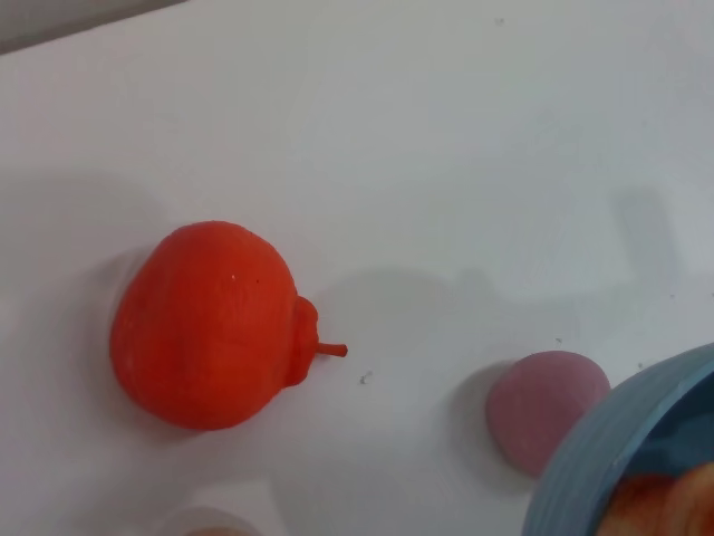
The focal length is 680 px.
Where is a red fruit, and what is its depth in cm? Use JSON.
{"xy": [206, 324], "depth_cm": 24.8}
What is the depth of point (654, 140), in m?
0.452
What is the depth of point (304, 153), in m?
0.356
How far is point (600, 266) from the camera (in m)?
0.401
